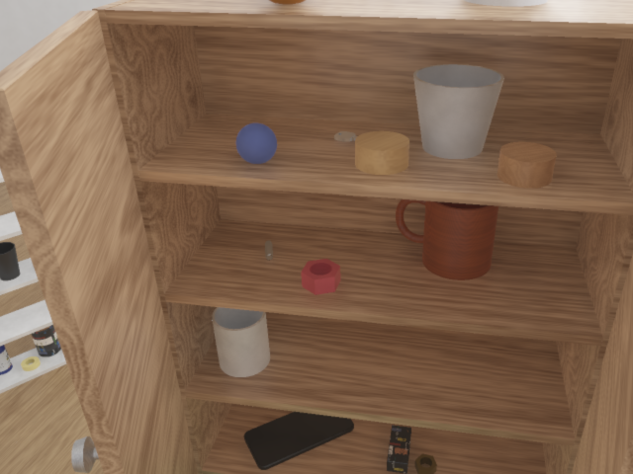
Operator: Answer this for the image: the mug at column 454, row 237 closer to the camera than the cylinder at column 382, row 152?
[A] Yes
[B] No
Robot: B
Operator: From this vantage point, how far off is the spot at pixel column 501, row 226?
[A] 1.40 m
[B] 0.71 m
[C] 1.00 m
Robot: B
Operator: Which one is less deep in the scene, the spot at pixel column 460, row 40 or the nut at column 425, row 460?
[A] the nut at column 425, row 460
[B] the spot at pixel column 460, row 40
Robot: B
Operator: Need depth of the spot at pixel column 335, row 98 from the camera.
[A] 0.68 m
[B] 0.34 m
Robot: A
